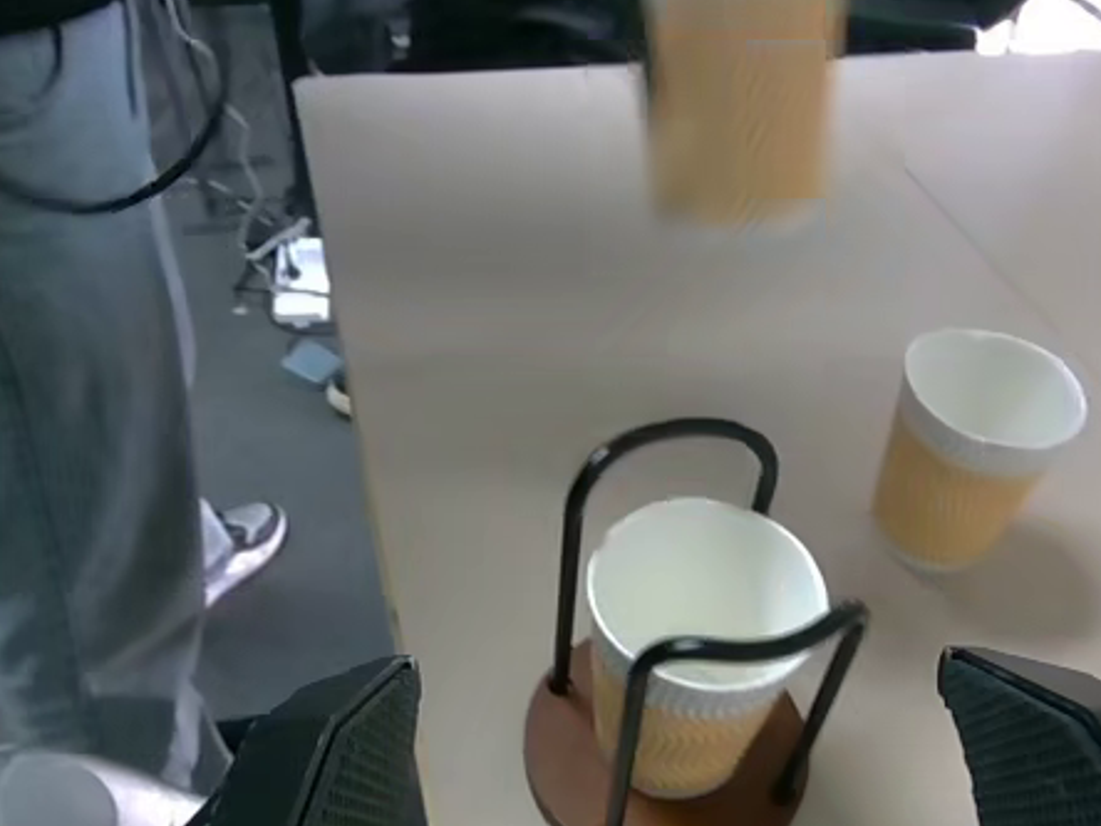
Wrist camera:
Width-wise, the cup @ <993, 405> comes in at 5.8 cm.
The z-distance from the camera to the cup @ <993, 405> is 39.9 cm.
